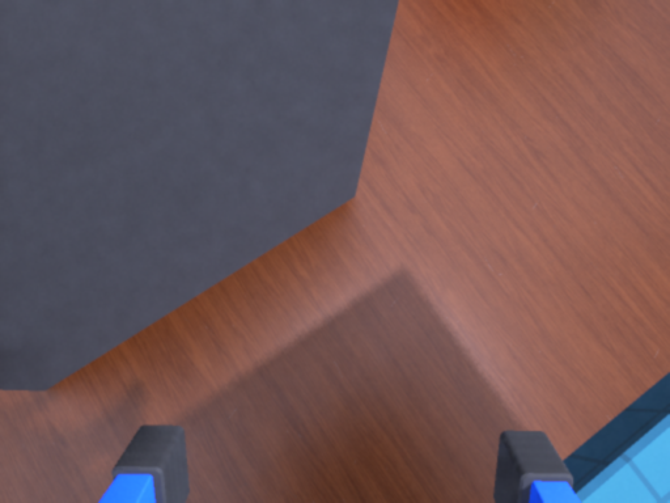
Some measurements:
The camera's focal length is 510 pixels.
Question for the scene: gripper goes 13 cm ahead in its facing direction — is the point at [136, 64] still beyond it? Format: JSON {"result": true}
Fingertips: closer than 70 cm to the point at [182, 1]? Format: JSON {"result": true}
Shift needed to aim at the point at [124, 129], excluding any forward motion? (in cm) Format: JSON Positive means left and up. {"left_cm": 19.7, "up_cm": 6.0}
